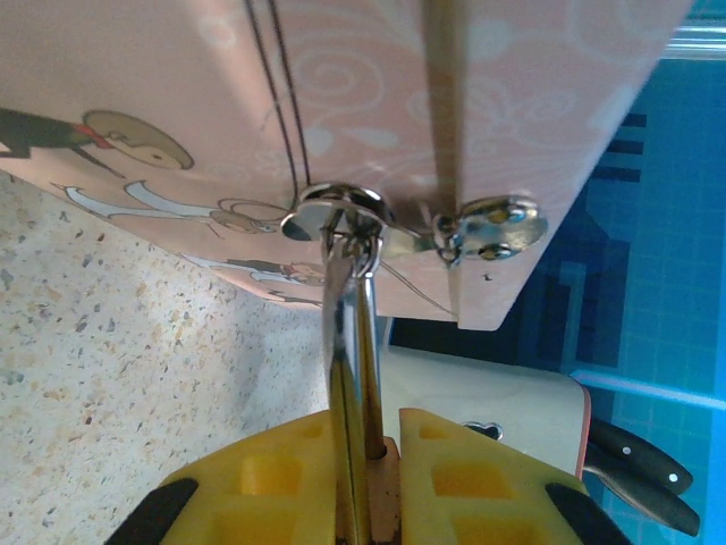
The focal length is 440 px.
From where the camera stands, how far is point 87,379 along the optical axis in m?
0.115

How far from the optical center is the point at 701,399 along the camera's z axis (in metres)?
0.548

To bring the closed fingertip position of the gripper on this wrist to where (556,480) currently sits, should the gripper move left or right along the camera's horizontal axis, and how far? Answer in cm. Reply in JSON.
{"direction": "right", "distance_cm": 2.6}

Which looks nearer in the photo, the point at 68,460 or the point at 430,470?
the point at 430,470

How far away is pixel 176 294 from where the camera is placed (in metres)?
0.146

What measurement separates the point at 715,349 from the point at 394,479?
2.166 feet

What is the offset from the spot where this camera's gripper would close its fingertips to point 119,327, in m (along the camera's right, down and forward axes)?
(-0.070, -0.019, 0.030)

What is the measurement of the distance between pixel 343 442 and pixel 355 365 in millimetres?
11

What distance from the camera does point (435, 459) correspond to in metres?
0.069

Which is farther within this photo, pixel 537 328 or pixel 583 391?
pixel 537 328

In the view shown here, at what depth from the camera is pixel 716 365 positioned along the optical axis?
552 mm

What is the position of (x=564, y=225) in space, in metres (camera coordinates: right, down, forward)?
(0.288, -0.066, 0.629)

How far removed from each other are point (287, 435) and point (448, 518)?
0.032 metres

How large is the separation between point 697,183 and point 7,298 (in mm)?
748

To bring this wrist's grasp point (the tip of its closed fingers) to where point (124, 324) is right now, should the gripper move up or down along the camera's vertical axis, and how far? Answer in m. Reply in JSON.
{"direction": "up", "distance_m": 0.019}

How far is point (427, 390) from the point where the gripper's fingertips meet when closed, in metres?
0.313

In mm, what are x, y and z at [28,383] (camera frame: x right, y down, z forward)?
(-76, 25, 100)

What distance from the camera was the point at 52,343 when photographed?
10.4 cm

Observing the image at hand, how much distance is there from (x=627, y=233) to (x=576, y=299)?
0.117 m

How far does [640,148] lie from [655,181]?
53 millimetres

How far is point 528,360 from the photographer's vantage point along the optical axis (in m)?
0.601

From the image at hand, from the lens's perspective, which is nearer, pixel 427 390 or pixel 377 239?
pixel 377 239

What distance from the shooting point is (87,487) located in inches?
4.77

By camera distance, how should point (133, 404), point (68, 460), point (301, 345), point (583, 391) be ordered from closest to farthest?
point (68, 460)
point (133, 404)
point (301, 345)
point (583, 391)

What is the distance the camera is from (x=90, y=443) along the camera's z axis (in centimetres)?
12.0

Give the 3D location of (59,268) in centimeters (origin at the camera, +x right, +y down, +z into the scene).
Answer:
(-7.1, -0.1, 10.2)

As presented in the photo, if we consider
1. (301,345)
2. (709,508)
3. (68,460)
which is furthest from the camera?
(709,508)
